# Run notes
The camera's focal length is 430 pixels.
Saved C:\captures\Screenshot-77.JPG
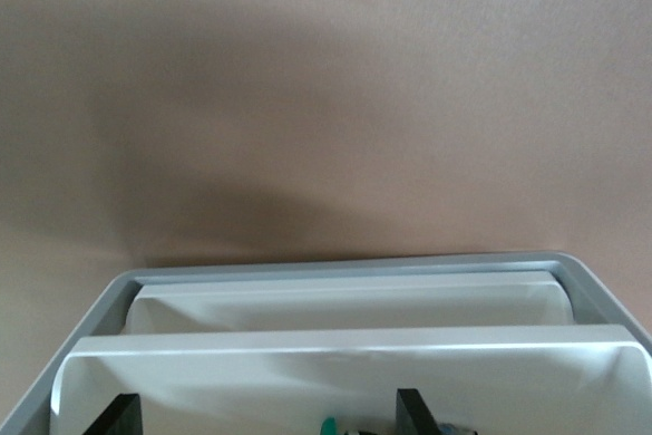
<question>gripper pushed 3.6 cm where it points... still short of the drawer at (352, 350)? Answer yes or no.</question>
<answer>No.</answer>
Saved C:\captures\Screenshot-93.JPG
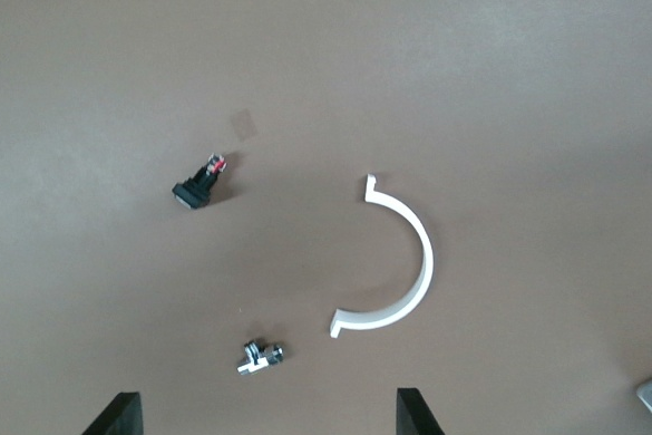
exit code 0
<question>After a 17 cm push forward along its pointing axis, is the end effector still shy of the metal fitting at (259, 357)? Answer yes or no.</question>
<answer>Yes.</answer>
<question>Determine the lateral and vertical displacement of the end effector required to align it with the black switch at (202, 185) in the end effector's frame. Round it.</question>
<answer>Left 9 cm / up 9 cm.</answer>
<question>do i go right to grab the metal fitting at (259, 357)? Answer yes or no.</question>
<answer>No.</answer>
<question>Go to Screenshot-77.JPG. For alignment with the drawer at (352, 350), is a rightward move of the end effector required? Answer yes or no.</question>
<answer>Yes.</answer>
